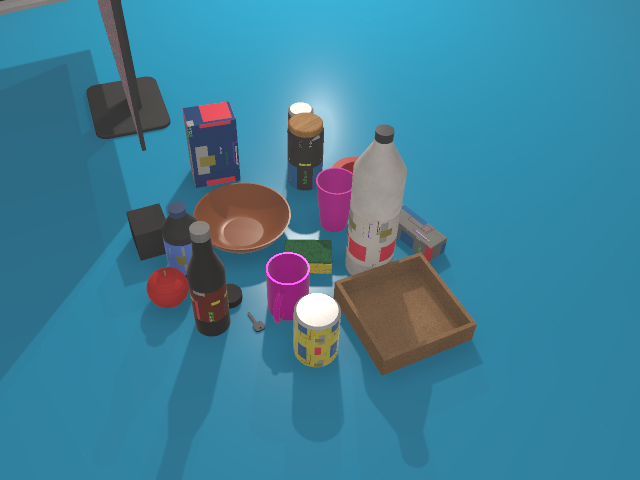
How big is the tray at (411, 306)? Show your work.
Actual size ~ 18.5 cm
Edge pixels: (354, 330), (451, 291)
Apparent size = sqrt((451 - 354)**2 + (330 - 291)**2) = 105 px
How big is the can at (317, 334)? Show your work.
Actual size ~ 12.3 cm
Edge pixels: (317, 293), (317, 366)
Apparent size = 366 - 293 = 73 px
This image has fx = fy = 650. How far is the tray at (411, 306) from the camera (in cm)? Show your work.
Depth = focal length * actual size / apparent size = 650 * 18.5 / 105 = 114.5 cm
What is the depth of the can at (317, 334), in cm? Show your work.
Depth = focal length * actual size / apparent size = 650 * 12.3 / 73 = 109.5 cm
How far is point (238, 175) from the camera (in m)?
1.383
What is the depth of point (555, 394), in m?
1.054
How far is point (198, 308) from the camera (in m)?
1.063
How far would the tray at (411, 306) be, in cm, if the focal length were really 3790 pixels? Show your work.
Depth = focal length * actual size / apparent size = 3790 * 18.5 / 105 = 667.8 cm
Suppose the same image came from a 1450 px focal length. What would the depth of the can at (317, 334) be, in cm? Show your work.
Depth = focal length * actual size / apparent size = 1450 * 12.3 / 73 = 244.3 cm
